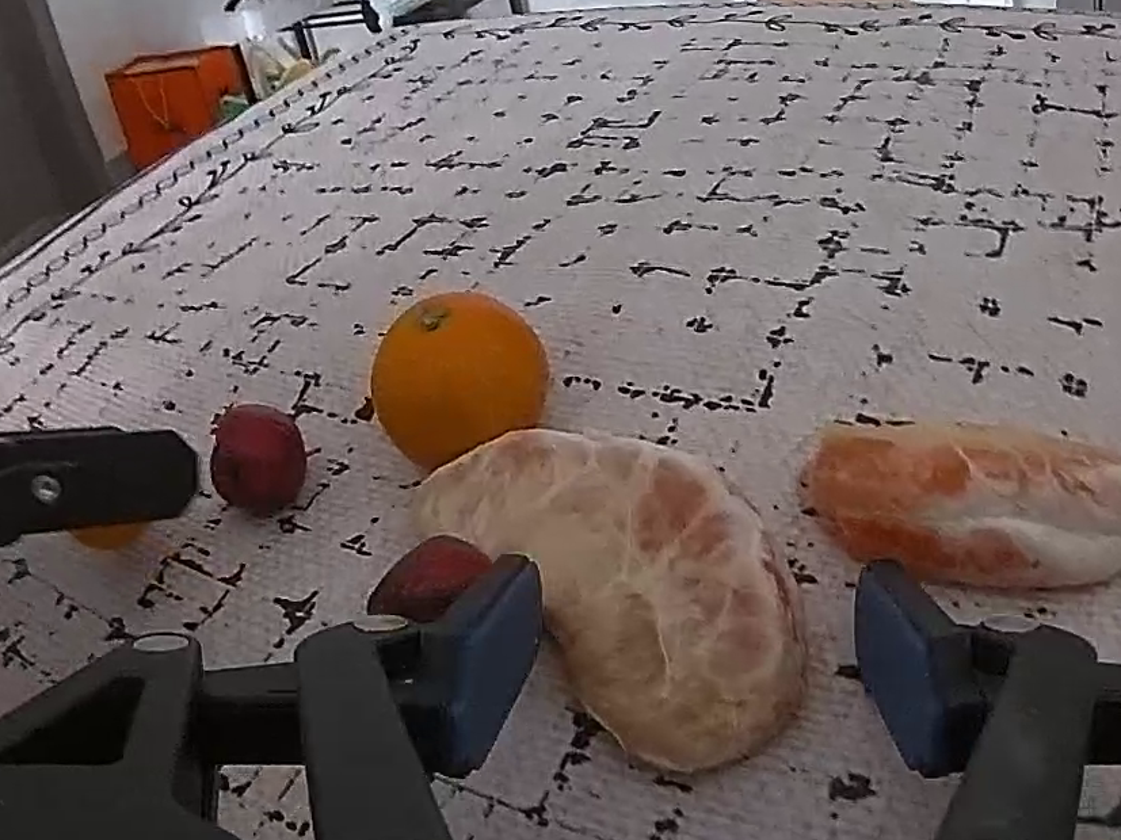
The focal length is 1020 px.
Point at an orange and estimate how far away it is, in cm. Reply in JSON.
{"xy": [458, 369], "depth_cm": 19.7}
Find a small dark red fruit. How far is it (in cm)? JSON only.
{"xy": [262, 461], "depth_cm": 19.8}
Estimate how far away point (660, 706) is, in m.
0.144
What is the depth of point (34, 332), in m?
0.291
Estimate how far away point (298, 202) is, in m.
0.341
